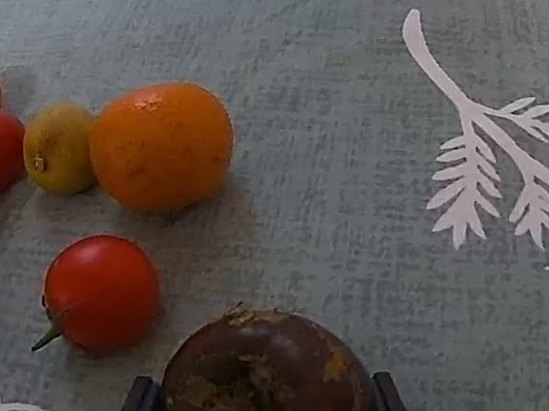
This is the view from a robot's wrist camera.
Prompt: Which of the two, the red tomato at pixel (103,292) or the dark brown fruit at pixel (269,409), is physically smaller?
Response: red tomato

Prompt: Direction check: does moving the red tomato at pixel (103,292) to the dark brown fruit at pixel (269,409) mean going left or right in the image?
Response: right

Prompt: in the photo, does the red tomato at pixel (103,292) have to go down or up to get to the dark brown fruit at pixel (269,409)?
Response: down

